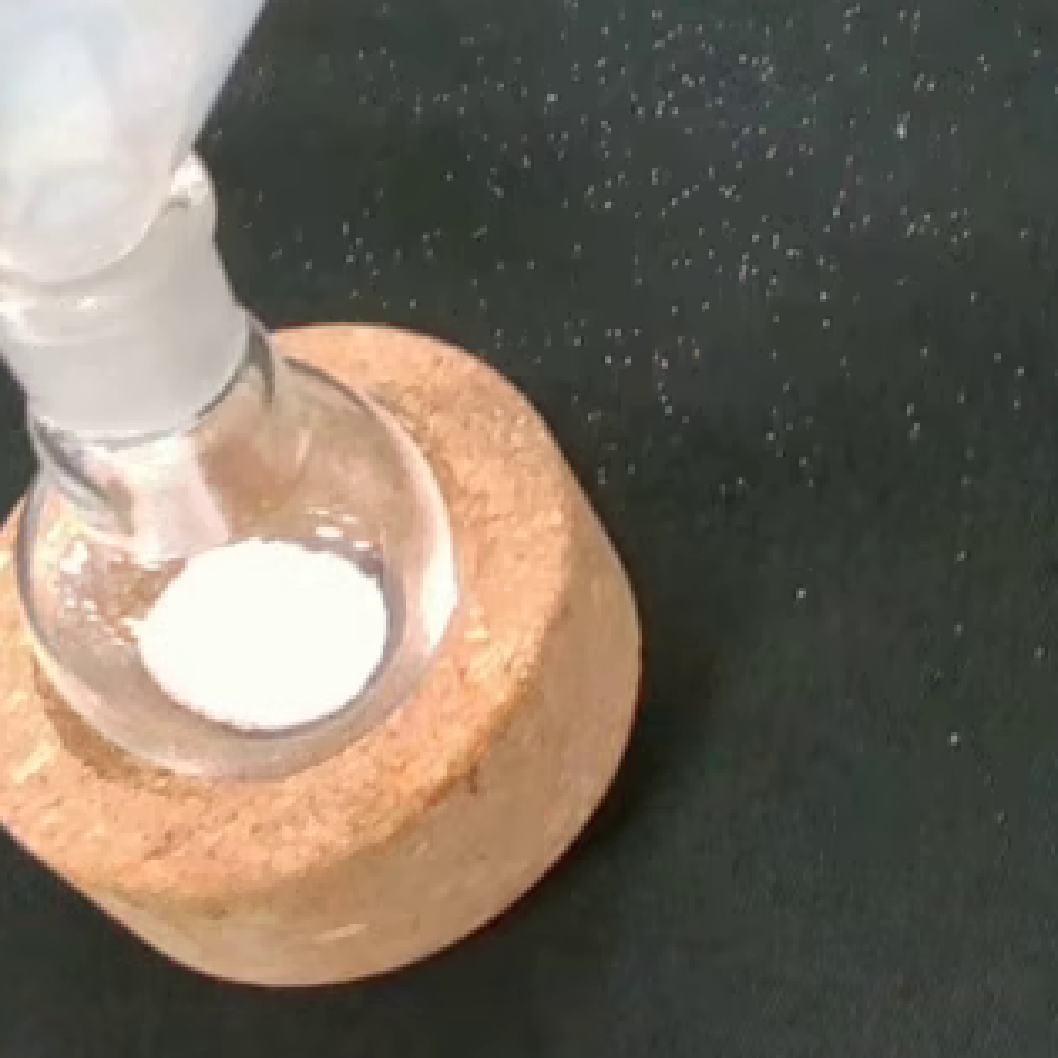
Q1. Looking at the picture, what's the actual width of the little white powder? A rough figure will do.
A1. About 1 inch.

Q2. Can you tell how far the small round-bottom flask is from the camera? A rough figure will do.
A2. It's about 8 inches away.

